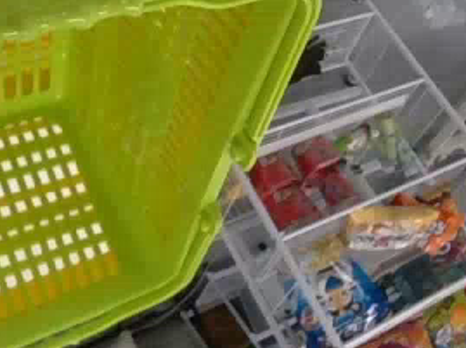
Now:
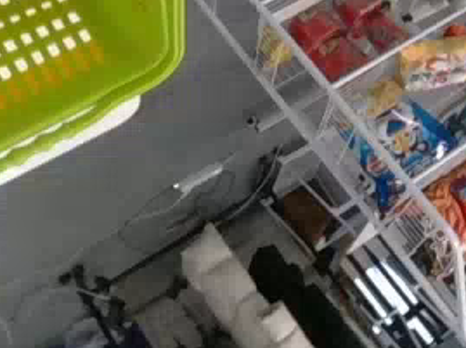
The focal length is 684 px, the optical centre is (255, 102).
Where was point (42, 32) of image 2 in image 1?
[67, 239]
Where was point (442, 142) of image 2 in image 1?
[375, 305]
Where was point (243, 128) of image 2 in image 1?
hidden
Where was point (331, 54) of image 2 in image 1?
[284, 202]
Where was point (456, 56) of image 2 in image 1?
[400, 226]
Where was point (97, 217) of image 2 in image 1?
hidden
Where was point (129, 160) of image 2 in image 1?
hidden
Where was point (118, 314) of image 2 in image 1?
out of view
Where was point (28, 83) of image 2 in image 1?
[47, 288]
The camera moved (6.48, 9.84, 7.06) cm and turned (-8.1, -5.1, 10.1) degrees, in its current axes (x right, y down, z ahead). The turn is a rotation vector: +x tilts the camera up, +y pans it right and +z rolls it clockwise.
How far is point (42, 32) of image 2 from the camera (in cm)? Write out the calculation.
Same point in image 1: (67, 239)
Lens distortion: small
Without the rotation = (67, 239) rotated by (8.1, 5.1, -10.1) degrees = (151, 164)
Shift in y = 164 - 32 = 132 px
Pixels from centre = 164 - 102 = 62 px
Depth = (focal length · move down - pixels from centre · move ahead) / shift = (684 · 9.84 - 62 · 7.06) / 132 = (6730.56 - 437.72) / 132 = 6292.84 / 132 = 47.7 cm
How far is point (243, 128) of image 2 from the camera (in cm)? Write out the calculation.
Same point in image 1: hidden, so can't triangulate
Estimated depth ≈ 324.0 cm
